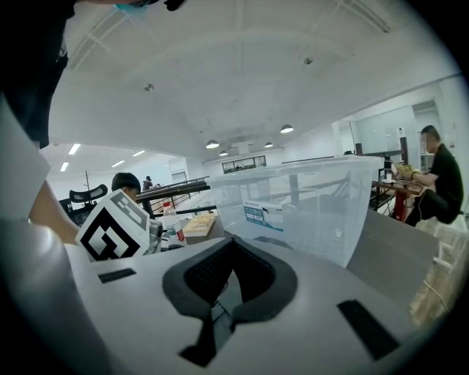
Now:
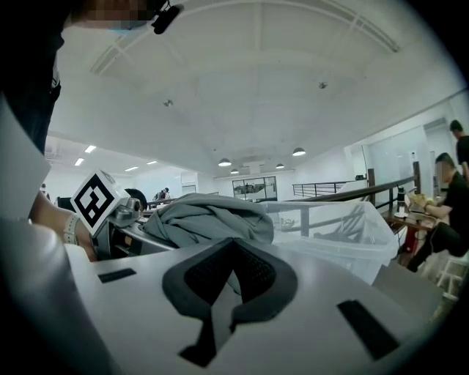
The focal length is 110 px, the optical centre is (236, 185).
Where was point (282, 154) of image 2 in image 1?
[270, 133]
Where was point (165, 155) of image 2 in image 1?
[151, 143]
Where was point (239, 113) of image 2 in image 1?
[223, 92]
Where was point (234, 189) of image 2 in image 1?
[225, 172]
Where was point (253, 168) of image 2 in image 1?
[242, 149]
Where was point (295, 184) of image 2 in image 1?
[285, 161]
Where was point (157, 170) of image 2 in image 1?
[144, 161]
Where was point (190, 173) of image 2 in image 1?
[178, 160]
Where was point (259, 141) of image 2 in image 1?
[245, 120]
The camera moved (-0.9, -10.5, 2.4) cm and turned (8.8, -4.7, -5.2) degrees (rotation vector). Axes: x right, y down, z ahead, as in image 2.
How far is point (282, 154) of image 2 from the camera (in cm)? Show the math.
Same point in image 1: (270, 133)
Lens distortion: small
With the camera's turn undone = (270, 133) rotated by (-8.8, 4.7, 5.2) degrees = (282, 155)
Parallax in y = 155 - 154 = 1 px, too small to triangulate
Depth by eye ≈ 661.1 cm
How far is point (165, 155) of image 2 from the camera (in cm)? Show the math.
Same point in image 1: (151, 143)
Lens distortion: too large to triangulate
Depth by eye ≈ 320.6 cm
